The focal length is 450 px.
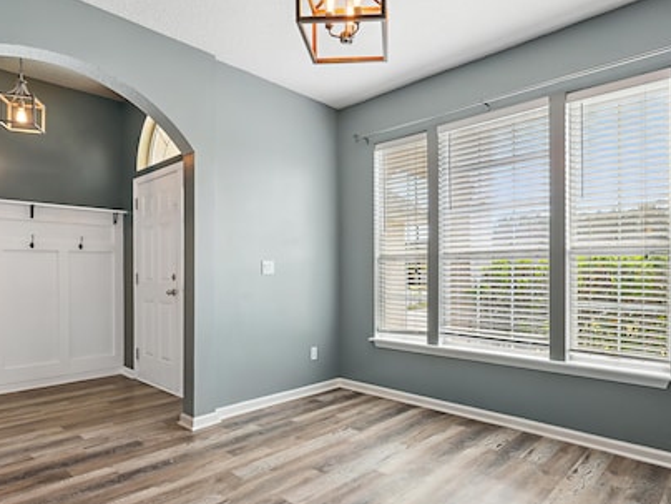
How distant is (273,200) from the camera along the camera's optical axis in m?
3.97

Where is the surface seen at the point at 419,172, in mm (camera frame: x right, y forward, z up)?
(740, 3828, 680)

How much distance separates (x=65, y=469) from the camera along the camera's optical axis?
266 cm

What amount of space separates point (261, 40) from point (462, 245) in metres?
2.10

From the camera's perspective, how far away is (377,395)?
399cm

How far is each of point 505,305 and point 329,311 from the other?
178cm

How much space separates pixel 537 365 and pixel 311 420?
171 cm

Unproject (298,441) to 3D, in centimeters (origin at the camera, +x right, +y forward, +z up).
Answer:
(-23, 295, -126)

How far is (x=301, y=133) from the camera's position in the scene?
422cm

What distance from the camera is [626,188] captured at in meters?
2.59

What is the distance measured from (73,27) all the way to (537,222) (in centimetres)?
316

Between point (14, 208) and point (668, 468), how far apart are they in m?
5.68

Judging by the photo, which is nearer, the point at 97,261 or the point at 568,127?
the point at 568,127

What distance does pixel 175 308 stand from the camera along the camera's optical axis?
14.1ft

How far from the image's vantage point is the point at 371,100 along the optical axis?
423 centimetres

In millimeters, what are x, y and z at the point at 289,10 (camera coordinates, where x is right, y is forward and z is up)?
(-265, 2895, 1492)

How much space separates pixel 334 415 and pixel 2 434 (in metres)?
2.30

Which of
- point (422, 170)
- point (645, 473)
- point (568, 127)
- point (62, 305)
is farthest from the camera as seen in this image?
point (62, 305)

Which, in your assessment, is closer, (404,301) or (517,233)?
(517,233)

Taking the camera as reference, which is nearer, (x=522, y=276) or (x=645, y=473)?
(x=645, y=473)

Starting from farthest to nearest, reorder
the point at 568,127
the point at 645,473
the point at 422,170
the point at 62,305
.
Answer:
the point at 62,305 > the point at 422,170 > the point at 568,127 > the point at 645,473

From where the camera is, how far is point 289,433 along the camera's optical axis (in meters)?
3.11

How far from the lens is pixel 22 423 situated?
3536mm
